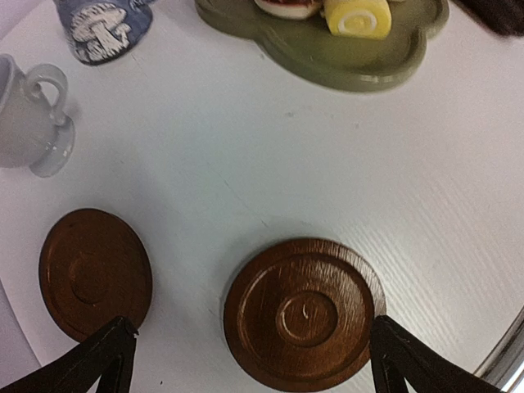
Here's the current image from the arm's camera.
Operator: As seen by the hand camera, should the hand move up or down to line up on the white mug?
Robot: Up
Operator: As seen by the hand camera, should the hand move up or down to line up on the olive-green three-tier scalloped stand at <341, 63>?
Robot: Up
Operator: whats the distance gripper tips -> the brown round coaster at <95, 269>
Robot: 6.1 inches
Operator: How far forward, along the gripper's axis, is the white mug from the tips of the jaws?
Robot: 4.2 inches
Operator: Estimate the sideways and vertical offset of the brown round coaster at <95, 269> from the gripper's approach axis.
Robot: 4.8 inches left, 1.8 inches down
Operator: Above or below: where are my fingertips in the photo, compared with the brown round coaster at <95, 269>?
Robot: Below
